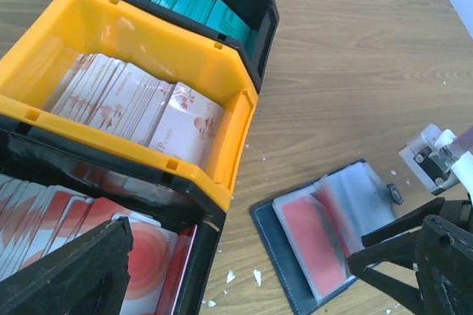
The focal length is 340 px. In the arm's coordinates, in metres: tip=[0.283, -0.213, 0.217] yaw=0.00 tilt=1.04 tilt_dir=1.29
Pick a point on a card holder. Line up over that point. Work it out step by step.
Card holder: at (302, 301)
Going straight down, the gripper lands at: (169, 283)
Offset right in the image ≈ 0.120 m
Offset up in the image ≈ -0.010 m
Image right, in the arm's axes = (cos(yaw), sin(yaw)) = (cos(0.00), sin(0.00)) = (1.000, 0.000)
Image up, in the arm's axes = (-sin(yaw), cos(yaw)) = (0.000, 1.000)
Move = offset right × image right + offset up × image up = 0.120 × (1.000, 0.000) + (-0.010) × (0.000, 1.000) = (0.120, -0.010) m
Goal = tip + move = (0.283, -0.213) + (0.120, -0.010) = (0.403, -0.223) m
Distance to move = √(0.120² + (-0.010)²) = 0.120 m
Already lined up (within 0.02 m)? 0.120 ≥ 0.02, so no
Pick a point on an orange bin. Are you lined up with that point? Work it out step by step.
Orange bin: at (86, 21)
Going straight down, the gripper lands at: (169, 283)
Offset right in the image ≈ -0.096 m
Offset up in the image ≈ 0.187 m
Image right, in the arm's axes = (cos(yaw), sin(yaw)) = (cos(0.00), sin(0.00)) = (1.000, 0.000)
Image up, in the arm's axes = (-sin(yaw), cos(yaw)) = (0.000, 1.000)
Move = offset right × image right + offset up × image up = -0.096 × (1.000, 0.000) + 0.187 × (0.000, 1.000) = (-0.096, 0.187) m
Goal = tip + move = (0.283, -0.213) + (-0.096, 0.187) = (0.187, -0.026) m
Distance to move = √((-0.096)² + 0.187²) = 0.210 m
Lined up (within 0.02 m)? 0.210 ≥ 0.02, so no
